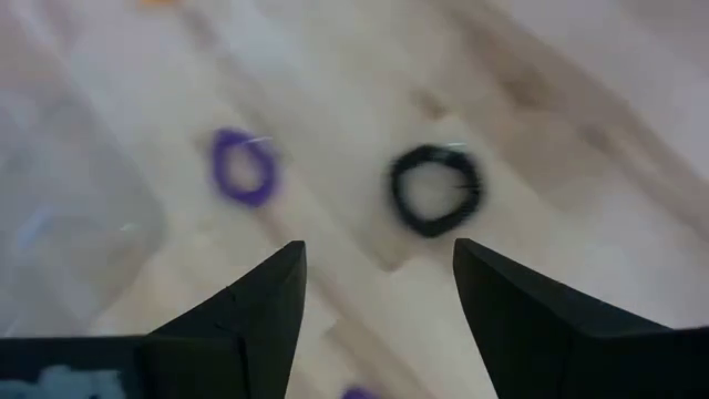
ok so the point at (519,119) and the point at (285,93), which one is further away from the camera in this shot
The point at (285,93).
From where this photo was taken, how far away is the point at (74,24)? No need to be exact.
27cm.
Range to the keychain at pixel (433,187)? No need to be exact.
20cm.
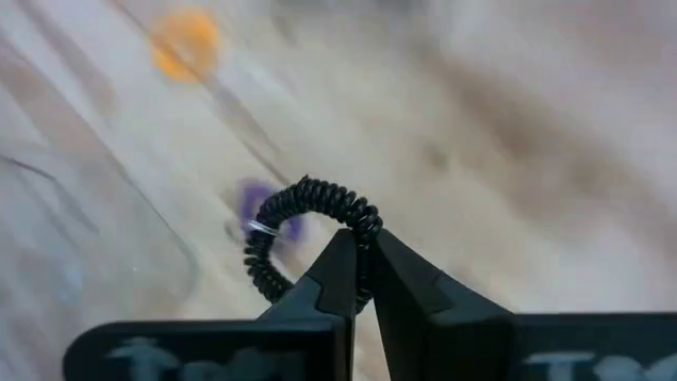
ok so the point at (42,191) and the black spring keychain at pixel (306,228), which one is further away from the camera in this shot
The point at (42,191).
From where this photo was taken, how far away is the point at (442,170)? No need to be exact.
22cm.
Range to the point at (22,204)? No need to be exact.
32cm.
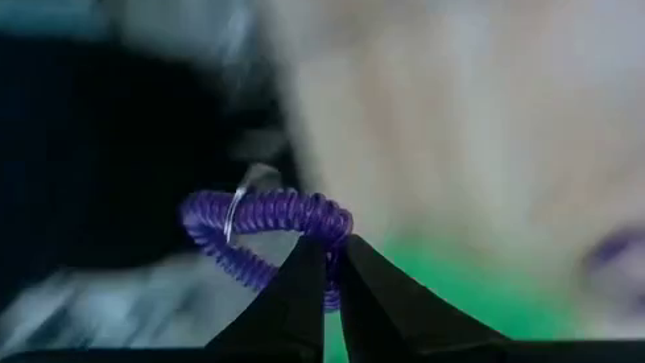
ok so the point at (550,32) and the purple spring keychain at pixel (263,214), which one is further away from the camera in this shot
The point at (550,32).
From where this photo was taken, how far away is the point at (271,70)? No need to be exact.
39cm.
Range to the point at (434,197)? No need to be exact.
32cm.
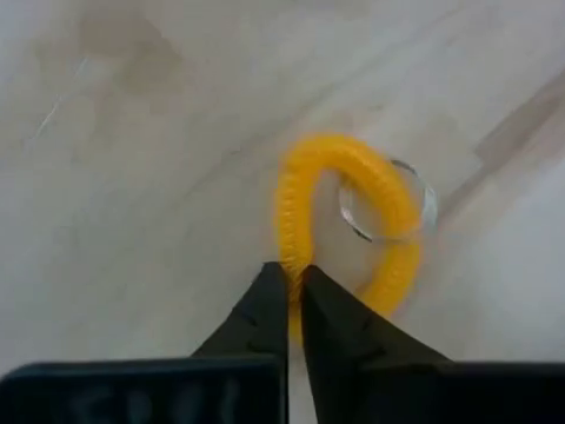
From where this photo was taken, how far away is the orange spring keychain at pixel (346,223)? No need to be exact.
12cm.
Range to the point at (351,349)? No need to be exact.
6cm.
